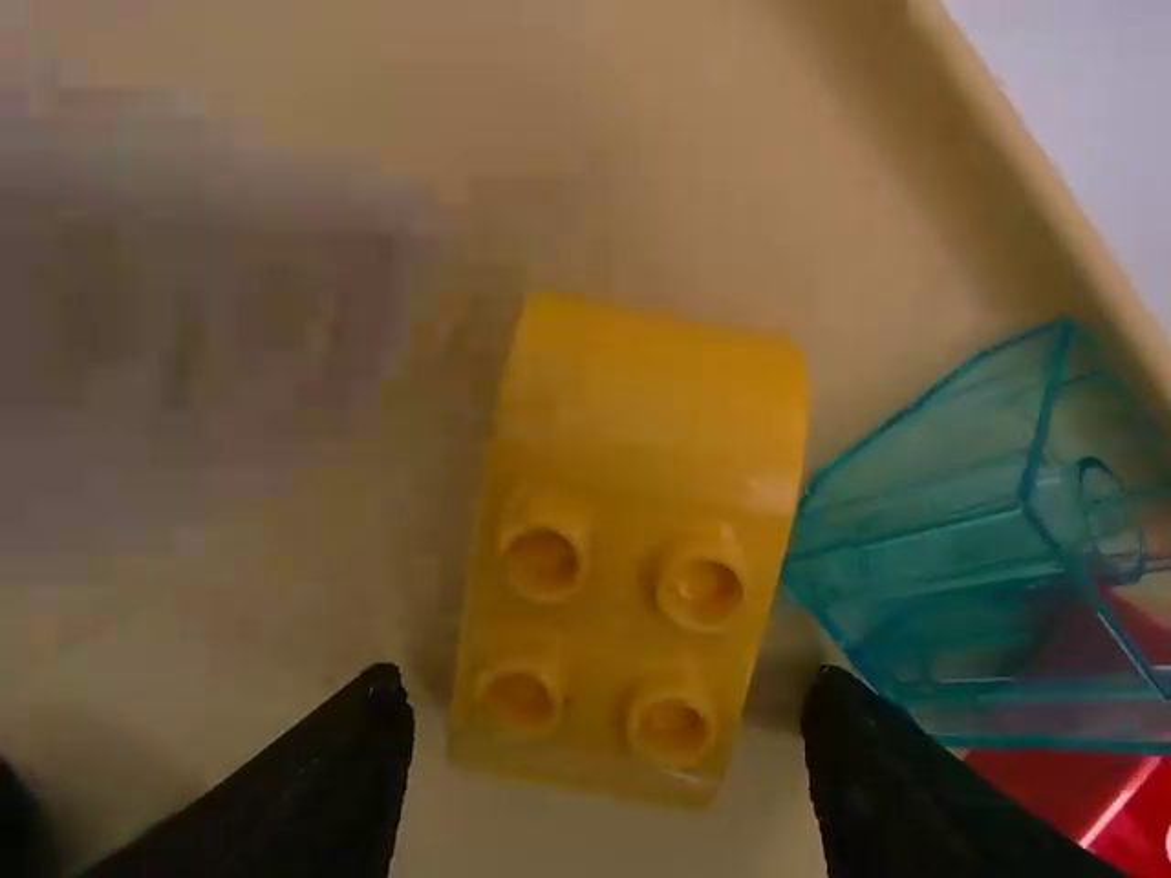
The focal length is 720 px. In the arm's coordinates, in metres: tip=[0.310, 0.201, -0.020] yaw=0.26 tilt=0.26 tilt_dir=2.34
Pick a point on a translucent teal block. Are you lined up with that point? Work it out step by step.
Translucent teal block: at (970, 551)
Spot straight below the gripper: (604, 705)
Offset right in the picture ≈ 0.043 m
Offset up in the picture ≈ 0.025 m
Picture right, in the arm's axes = (cos(yaw), sin(yaw)) = (cos(0.26), sin(0.26)) = (0.966, 0.257)
Picture up, in the arm's axes = (-sin(yaw), cos(yaw)) = (-0.257, 0.966)
Move = offset right * picture right + offset up * picture up = 0.043 * (0.966, 0.257) + 0.025 * (-0.257, 0.966) = (0.035, 0.035) m
Goal = tip + move = (0.310, 0.201) + (0.035, 0.035) = (0.345, 0.236) m
Length of the move = sqrt(0.035^2 + 0.035^2) = 0.049 m
Lined up (within 0.02 m)? 0.049 >= 0.02, so no
